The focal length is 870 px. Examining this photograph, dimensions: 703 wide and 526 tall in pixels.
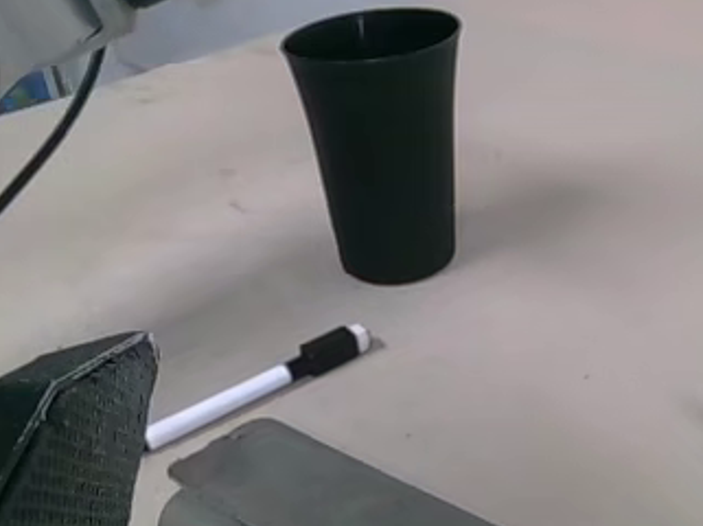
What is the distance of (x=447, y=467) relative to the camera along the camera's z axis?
31.8cm

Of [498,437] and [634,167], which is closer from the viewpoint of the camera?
[498,437]

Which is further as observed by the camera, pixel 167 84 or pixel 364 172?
pixel 167 84

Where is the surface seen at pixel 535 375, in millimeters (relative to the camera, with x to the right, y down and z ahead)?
(77, 47, 357)

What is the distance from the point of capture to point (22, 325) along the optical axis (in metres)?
0.447

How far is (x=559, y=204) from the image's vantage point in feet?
1.579

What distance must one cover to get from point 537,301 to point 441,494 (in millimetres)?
127

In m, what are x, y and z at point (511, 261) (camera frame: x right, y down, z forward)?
(0.081, 0.000, 0.438)

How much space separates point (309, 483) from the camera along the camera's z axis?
0.900 ft

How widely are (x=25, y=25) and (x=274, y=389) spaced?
0.172 m

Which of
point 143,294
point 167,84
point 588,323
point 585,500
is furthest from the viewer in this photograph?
point 167,84

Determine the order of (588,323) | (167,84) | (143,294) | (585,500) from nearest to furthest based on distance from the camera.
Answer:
1. (585,500)
2. (588,323)
3. (143,294)
4. (167,84)

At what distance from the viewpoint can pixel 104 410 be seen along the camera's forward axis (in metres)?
0.085

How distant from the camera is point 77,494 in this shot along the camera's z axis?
0.251ft

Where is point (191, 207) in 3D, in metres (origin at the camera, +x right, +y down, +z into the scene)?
(-0.099, -0.034, 0.543)

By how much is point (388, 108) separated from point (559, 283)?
11.9 cm

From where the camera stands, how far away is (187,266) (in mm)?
478

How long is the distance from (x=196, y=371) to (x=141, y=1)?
15.9 cm

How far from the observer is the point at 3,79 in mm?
326

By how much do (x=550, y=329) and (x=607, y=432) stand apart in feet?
0.232

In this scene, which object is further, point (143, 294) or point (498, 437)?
point (143, 294)

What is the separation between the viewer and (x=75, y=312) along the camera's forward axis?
0.451 meters

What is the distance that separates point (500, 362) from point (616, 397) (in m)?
0.052
